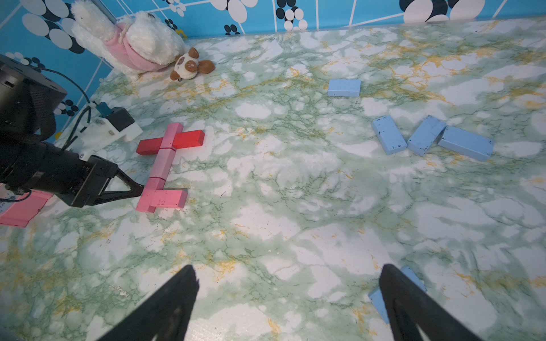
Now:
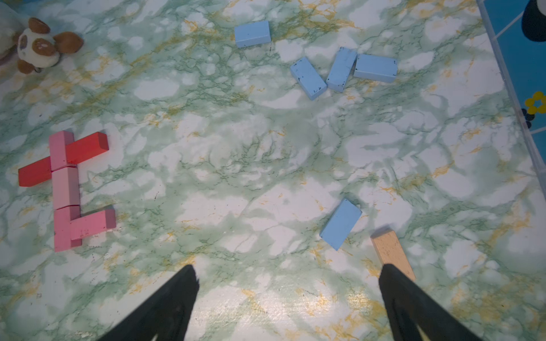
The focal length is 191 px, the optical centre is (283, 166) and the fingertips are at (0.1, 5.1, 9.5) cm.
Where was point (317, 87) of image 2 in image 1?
[397, 144]
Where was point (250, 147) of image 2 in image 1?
[316, 180]
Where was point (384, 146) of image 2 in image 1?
[465, 225]
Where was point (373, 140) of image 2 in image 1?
[451, 214]
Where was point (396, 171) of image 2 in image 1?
[479, 260]
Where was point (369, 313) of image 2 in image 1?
out of view
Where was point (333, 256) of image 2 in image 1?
[378, 329]
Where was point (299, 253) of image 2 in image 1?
[340, 307]
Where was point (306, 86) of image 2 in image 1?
[385, 141]
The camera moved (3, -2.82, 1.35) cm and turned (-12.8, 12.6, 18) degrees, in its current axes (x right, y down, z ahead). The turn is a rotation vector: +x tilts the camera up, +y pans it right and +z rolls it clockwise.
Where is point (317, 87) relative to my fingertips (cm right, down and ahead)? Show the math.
Match in image 1: (397, 144)
Lens distortion: small
With the camera's turn undone = (397, 144) rotated by (12.8, -12.6, -18) degrees = (334, 76)
Disparity in x = 334 - 317 = 17 px
Pixels from centre = 334 - 283 = 51 px
Depth = (focal length · move right - pixels from centre · move ahead) / disparity = (191 · 3 - 51 · 1.35) / 17 = (573 - 68.85) / 17 = 504.15 / 17 = 29.7 cm
Right of the camera ≈ 5.3 cm
Down from the camera ≈ -11.5 cm
Offset = (right, down, depth) - fingertips = (5.3, -11.5, 29.7) - (0.1, 5.1, 9.5) = (5.2, -16.6, 20.2) cm
Between the fingers? no
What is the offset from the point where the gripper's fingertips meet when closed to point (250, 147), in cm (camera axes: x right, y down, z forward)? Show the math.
Match in image 1: (316, 180)
Lens distortion: small
With the camera's turn undone = (316, 180) rotated by (12.8, -12.6, -18) degrees = (270, 133)
Disparity in x = 270 - 250 = 20 px
Pixels from centre = 270 - 283 = -13 px
Depth = (focal length · move right - pixels from centre · move ahead) / disparity = (191 · 3 - (-13) · 1.35) / 20 = (573 - (-17.55)) / 20 = 590.55 / 20 = 29.5 cm
Right of the camera = (x - centre x) · depth / focal length = (250 - 283) · 29.5 / 191 = -5.1 cm
Down from the camera = (y - centre y) · depth / focal length = (147 - 166) · 29.5 / 191 = -2.9 cm
Offset = (right, down, depth) - fingertips = (-5.1, -2.9, 29.5) - (0.1, 5.1, 9.5) = (-5.2, -8.0, 20.0) cm
Between the fingers? no
